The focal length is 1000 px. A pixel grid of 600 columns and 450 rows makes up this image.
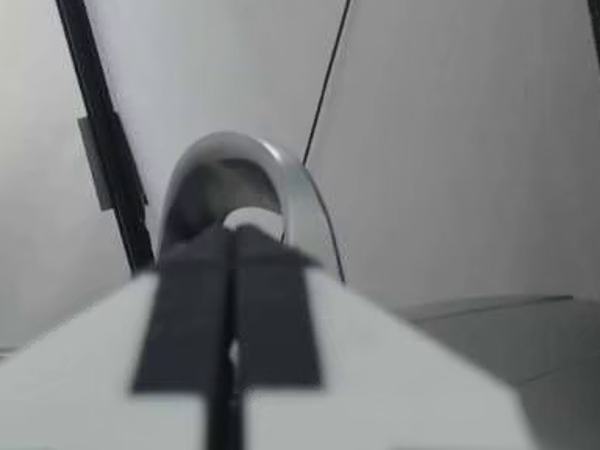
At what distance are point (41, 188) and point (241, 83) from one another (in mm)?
302

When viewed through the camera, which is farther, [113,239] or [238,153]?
[113,239]

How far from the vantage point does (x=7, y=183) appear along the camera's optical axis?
0.85 m

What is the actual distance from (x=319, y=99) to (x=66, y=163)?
0.37 m

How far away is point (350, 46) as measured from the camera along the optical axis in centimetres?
51.9

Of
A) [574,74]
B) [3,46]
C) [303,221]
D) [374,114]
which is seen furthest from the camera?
[3,46]

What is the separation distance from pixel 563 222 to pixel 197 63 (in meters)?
0.32

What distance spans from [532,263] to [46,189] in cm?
52.4

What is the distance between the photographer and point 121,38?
0.77 metres

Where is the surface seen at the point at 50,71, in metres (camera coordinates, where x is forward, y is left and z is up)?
(0.845, 0.213, 0.132)

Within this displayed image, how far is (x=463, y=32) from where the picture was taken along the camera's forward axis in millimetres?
444

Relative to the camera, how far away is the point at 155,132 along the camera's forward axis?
77.2 centimetres

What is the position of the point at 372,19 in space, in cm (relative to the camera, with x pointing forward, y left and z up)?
(49.7, -3.5, 10.1)

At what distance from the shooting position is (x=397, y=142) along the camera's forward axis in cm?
51.0

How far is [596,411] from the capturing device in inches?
10.31

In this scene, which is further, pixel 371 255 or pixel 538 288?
pixel 371 255

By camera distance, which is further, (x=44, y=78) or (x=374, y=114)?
(x=44, y=78)

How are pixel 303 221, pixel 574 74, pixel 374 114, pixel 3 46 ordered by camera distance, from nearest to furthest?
1. pixel 303 221
2. pixel 574 74
3. pixel 374 114
4. pixel 3 46

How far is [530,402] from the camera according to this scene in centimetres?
27.1

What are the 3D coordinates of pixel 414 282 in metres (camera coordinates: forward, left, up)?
(0.537, -0.061, -0.031)

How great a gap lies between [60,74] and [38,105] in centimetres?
3.3

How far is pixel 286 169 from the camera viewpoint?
0.25 m
